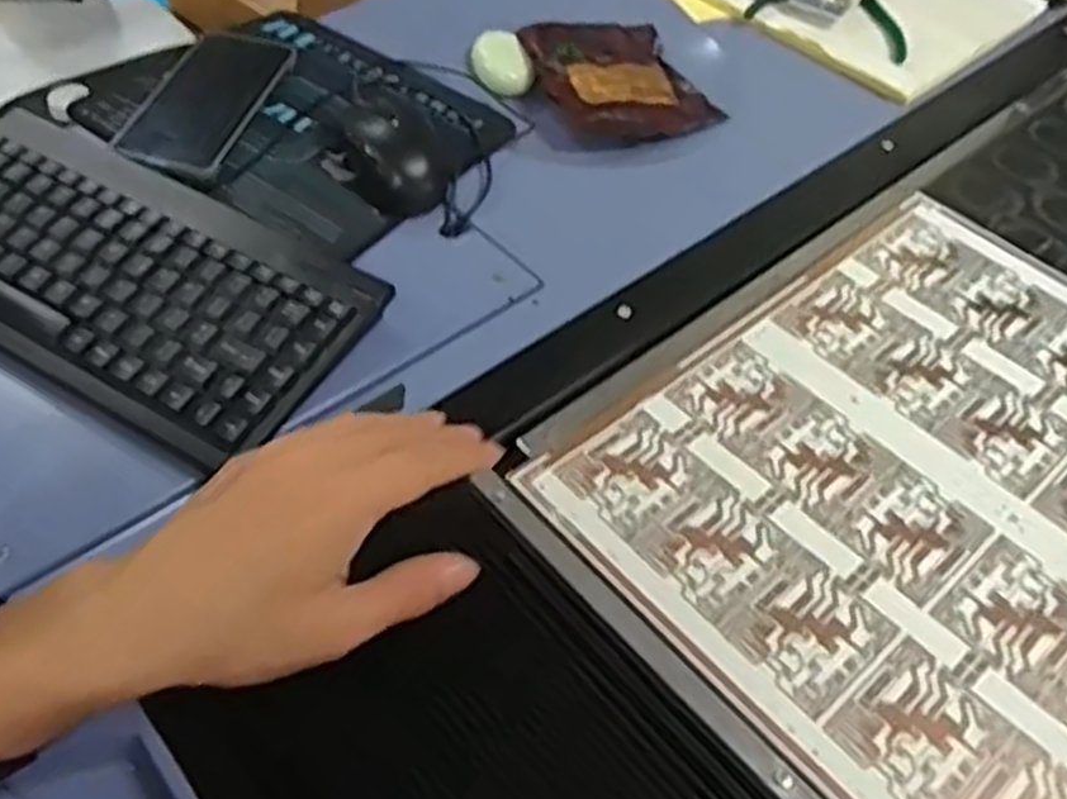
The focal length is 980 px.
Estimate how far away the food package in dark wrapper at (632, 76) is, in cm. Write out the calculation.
Endpoints: (517, 32), (725, 118)
Physical size ≈ 17.5 cm
Size in pixels = √((725 − 517)² + (118 − 32)²) = 225 px
Distance = focal length × physical size ÷ size in pixels = 980 × 17.5 ÷ 225 = 76.2 cm
